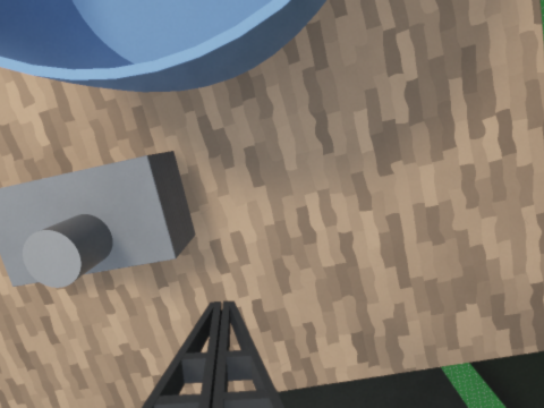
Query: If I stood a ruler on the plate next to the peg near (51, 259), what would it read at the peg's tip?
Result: ~37 mm
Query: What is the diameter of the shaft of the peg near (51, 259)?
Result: ~36 mm
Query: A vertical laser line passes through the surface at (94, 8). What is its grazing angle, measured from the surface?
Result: ~90°
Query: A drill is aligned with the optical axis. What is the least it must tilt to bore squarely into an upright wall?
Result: ~77°
